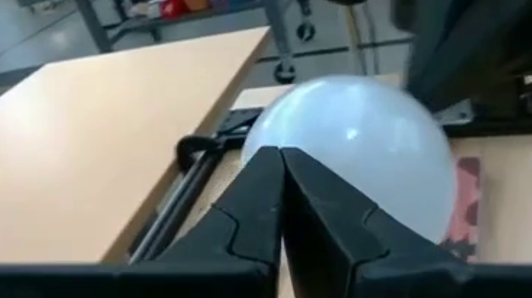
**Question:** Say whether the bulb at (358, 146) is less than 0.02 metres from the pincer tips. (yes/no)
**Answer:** no

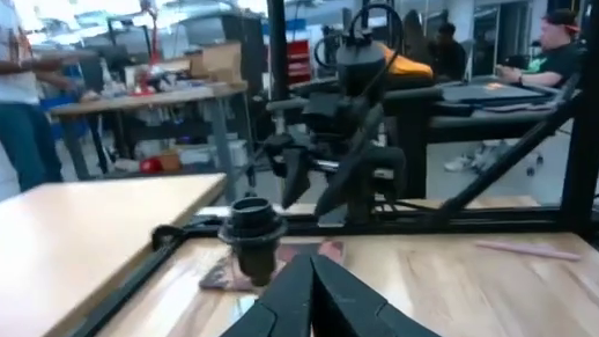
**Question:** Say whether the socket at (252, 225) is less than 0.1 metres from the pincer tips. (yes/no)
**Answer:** no

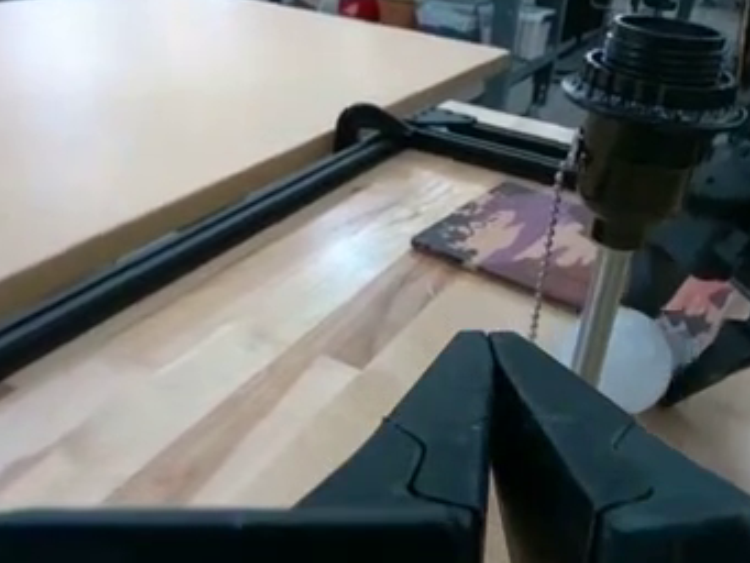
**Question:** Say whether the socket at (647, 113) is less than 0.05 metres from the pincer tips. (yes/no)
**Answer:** no

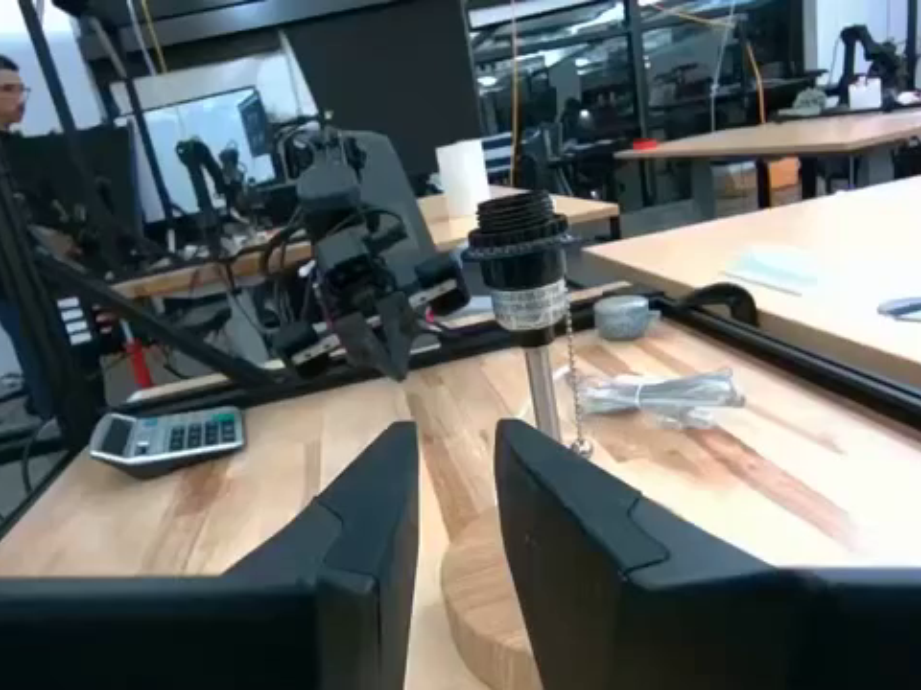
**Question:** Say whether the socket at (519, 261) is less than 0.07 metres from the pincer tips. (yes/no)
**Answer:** no

